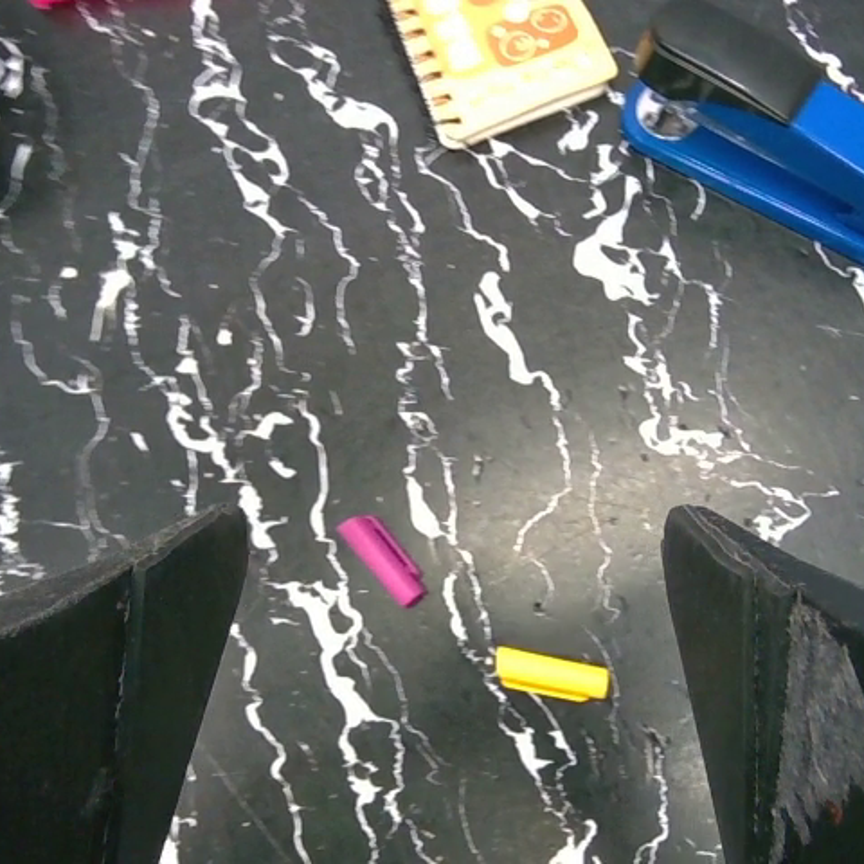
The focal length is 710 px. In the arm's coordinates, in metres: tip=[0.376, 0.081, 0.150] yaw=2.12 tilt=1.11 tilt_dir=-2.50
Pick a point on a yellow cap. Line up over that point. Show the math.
Yellow cap: at (533, 674)
Spot straight below the gripper: (527, 556)
Error right in the image ≈ 0.003 m
Error up in the image ≈ -0.043 m
Image right, in the arm's axes = (cos(yaw), sin(yaw)) = (cos(2.12), sin(2.12)) = (-0.522, 0.853)
Image up, in the arm's axes = (-sin(yaw), cos(yaw)) = (-0.853, -0.522)
Move = error right × image right + error up × image up = 0.003 × (-0.522, 0.853) + (-0.043) × (-0.853, -0.522) = (0.035, 0.025) m
New position = tip + move = (0.376, 0.081) + (0.035, 0.025) = (0.411, 0.106) m
Length of the move = √(0.035² + 0.025²) = 0.043 m
Already lined up (within 0.02 m)? 0.043 ≥ 0.02, so no
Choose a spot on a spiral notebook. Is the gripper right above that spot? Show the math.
Spiral notebook: at (501, 63)
Spot straight below the gripper: (527, 556)
Error right in the image ≈ -0.006 m
Error up in the image ≈ 0.216 m
Image right, in the arm's axes = (cos(yaw), sin(yaw)) = (cos(2.12), sin(2.12)) = (-0.522, 0.853)
Image up, in the arm's axes = (-sin(yaw), cos(yaw)) = (-0.853, -0.522)
Move = error right × image right + error up × image up = -0.006 × (-0.522, 0.853) + 0.216 × (-0.853, -0.522) = (-0.181, -0.118) m
New position = tip + move = (0.376, 0.081) + (-0.181, -0.118) = (0.195, -0.037) m
Length of the move = √((-0.181)² + (-0.118)²) = 0.216 m
Lined up (within 0.02 m)? 0.216 ≥ 0.02, so no
